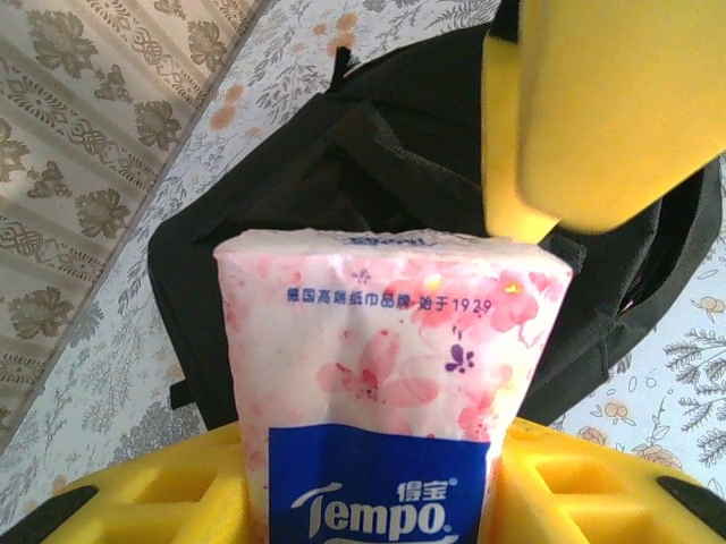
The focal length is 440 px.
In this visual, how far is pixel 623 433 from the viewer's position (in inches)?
11.51

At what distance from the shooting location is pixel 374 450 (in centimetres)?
6.5

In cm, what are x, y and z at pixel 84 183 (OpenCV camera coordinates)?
(-34.7, -11.0, 53.8)

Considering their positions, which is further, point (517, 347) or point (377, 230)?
point (377, 230)

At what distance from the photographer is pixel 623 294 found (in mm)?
207

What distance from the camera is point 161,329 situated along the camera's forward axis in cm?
48.0

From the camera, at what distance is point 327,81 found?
1.767 ft

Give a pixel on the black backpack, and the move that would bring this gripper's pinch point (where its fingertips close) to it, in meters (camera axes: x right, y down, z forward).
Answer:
(330, 170), offset (-0.027, -0.105, 0.214)

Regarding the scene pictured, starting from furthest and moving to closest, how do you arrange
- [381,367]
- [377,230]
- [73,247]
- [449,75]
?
1. [73,247]
2. [449,75]
3. [377,230]
4. [381,367]

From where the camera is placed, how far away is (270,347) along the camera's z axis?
0.204 feet

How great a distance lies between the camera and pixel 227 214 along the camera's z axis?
0.339 m

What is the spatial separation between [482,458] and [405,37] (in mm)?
545

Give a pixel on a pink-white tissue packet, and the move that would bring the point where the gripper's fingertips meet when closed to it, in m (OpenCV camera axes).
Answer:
(391, 375), offset (0.002, -0.020, -0.032)

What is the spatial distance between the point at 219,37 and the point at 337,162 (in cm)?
47.4

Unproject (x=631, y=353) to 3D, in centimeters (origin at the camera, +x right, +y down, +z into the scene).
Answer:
(18.6, 5.7, 30.9)

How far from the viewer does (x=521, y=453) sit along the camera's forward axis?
0.072m

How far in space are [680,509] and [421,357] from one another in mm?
39

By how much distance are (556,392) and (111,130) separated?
1.896ft

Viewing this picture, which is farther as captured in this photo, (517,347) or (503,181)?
(503,181)
